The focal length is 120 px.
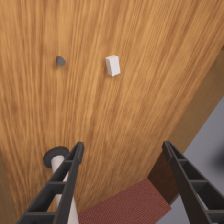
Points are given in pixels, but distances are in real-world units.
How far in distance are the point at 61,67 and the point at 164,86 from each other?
0.456 metres

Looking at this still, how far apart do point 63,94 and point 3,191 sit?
1747 mm

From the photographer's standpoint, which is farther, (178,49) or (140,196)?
(140,196)

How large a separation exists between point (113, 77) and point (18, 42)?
249mm

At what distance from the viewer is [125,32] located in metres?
0.349

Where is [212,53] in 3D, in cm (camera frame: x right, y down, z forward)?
(52.7, -30.8, 63.5)

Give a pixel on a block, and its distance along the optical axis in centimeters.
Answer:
(113, 65), 35.3 centimeters

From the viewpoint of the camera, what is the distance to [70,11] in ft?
0.875

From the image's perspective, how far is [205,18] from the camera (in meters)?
0.482

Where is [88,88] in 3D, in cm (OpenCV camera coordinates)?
(-7.4, -7.2, 38.1)

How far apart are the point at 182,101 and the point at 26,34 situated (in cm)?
78.6

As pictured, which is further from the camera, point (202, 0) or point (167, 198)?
point (167, 198)

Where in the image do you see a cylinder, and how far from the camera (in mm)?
(60,60), 280 mm

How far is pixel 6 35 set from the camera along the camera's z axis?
9.35 inches

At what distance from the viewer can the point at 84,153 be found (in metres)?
0.523

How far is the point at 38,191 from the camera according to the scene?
1.639ft

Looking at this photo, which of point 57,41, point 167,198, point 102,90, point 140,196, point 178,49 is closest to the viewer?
point 57,41

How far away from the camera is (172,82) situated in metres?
0.588

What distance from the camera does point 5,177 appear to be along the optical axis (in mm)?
1291
